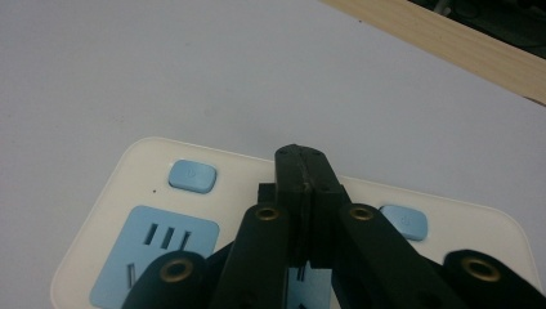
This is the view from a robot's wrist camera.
Operator: Moving the power strip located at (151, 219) away from the photo's centre by pulling: which side is the puller on, right or left? Format: JSON
Robot: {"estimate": "left"}
Operator: Which half, top or bottom, does the power strip occupy after the frame is given a three-quarter turn anticlockwise? Format: JSON
Robot: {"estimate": "top"}
